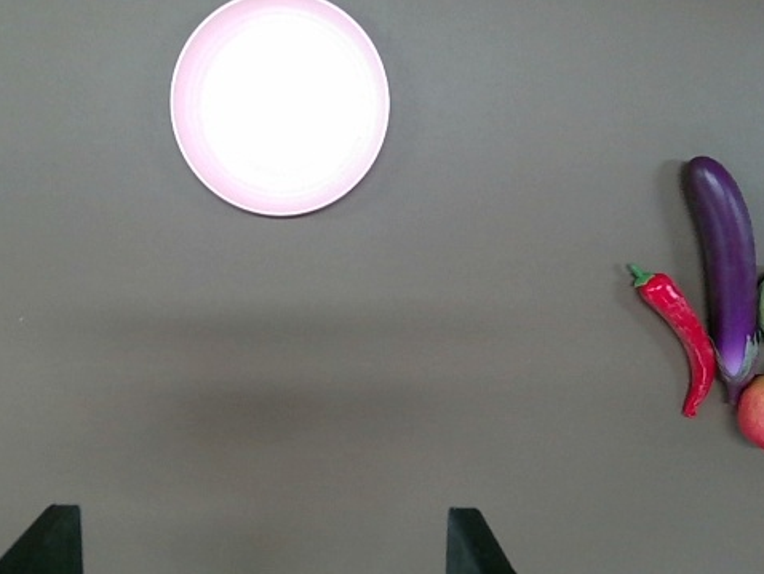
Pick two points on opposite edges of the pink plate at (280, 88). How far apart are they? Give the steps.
Real size ≈ 19.7 cm
Opposite edges: (171, 103), (389, 103)
Size in pixels = 389 - 171 = 218 px
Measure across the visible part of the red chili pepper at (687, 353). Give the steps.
Real size ≈ 13.4 cm
Opposite edges: (658, 274), (704, 397)
Size in pixels = sqrt((704 - 658)^2 + (397 - 274)^2) = 131 px
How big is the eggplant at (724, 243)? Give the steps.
Real size ≈ 22.4 cm
Opposite edges: (709, 158), (749, 381)
Size in pixels = sqrt((749 - 709)^2 + (381 - 158)^2) = 227 px
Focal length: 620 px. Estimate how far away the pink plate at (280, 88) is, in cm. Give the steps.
Depth = focal length * real size / size in pixels = 620 * 19.7 / 218 = 56.0 cm
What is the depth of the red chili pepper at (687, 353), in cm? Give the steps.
Depth = focal length * real size / size in pixels = 620 * 13.4 / 131 = 63.4 cm
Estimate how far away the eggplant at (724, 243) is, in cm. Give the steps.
Depth = focal length * real size / size in pixels = 620 * 22.4 / 227 = 61.2 cm
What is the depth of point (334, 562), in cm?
65.9
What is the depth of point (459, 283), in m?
0.61
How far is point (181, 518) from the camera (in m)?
0.65
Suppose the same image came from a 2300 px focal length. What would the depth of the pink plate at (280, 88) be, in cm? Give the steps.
Depth = focal length * real size / size in pixels = 2300 * 19.7 / 218 = 207.8 cm
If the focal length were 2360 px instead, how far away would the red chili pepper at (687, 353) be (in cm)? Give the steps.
Depth = focal length * real size / size in pixels = 2360 * 13.4 / 131 = 241.4 cm
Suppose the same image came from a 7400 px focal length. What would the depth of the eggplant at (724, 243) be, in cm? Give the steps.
Depth = focal length * real size / size in pixels = 7400 * 22.4 / 227 = 730.2 cm
